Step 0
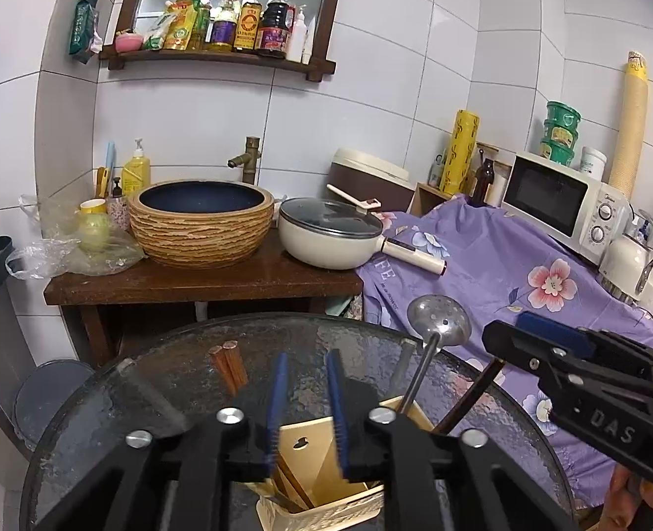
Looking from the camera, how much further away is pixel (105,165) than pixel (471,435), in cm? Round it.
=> around 67 centimetres
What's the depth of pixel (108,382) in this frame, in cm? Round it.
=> around 34 centimetres
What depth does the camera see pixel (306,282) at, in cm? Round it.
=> around 73 centimetres
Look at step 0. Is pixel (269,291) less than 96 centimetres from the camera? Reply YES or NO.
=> YES
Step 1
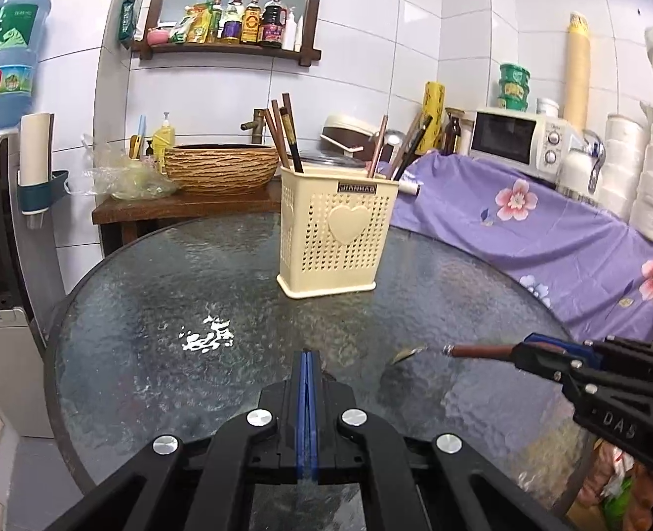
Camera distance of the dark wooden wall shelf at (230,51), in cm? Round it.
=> around 95 centimetres
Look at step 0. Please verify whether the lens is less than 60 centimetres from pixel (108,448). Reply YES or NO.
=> YES
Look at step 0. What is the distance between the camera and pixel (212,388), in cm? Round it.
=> around 39 centimetres
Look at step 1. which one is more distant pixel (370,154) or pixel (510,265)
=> pixel (370,154)
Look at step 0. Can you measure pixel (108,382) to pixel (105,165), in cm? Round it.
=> around 74 centimetres
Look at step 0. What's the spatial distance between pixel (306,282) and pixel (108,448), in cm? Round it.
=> around 56 centimetres
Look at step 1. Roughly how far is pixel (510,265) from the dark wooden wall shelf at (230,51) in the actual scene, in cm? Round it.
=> around 127 centimetres
